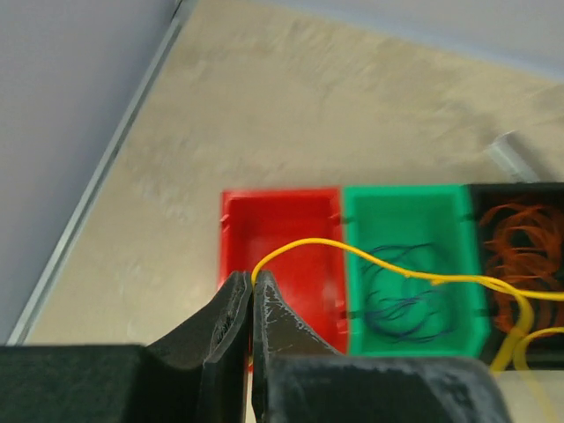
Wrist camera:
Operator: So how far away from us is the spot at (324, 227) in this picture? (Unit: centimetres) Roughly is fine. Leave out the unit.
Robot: 43
